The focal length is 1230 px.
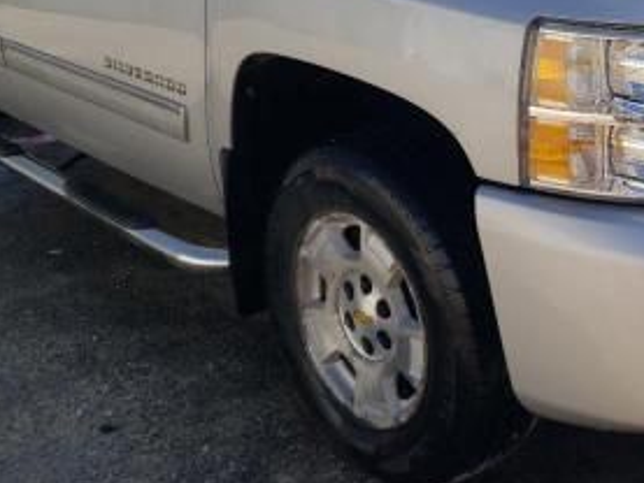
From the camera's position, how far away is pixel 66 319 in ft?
13.6

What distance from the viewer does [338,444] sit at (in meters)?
3.02

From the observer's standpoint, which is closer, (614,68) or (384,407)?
(614,68)

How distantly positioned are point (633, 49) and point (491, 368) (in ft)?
2.51

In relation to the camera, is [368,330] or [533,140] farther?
[368,330]

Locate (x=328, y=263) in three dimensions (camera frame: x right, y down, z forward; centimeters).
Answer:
(2, 5, 294)

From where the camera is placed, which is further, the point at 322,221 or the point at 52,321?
the point at 52,321

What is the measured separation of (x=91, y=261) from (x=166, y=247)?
1.35 metres

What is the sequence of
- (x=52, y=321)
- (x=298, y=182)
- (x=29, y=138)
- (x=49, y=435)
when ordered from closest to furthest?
(x=298, y=182) → (x=49, y=435) → (x=52, y=321) → (x=29, y=138)

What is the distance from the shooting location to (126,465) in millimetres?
3242

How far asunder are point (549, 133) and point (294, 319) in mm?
1074

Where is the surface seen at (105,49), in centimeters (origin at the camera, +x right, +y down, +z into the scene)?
(-62, -55, 360)

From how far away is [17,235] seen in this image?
5.00 m

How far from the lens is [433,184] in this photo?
8.44 feet

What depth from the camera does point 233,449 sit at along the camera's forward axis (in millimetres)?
3263

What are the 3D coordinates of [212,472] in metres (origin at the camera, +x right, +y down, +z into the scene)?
(-0.26, 0.57, 3.17)

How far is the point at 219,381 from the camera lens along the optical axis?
3.63 meters

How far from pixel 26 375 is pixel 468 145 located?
1.93 m

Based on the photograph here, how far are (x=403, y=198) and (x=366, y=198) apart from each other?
0.11m

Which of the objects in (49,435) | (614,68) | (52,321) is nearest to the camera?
(614,68)

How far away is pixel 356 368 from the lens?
9.70 feet

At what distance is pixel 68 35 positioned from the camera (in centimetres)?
379

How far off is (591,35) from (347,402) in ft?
4.03
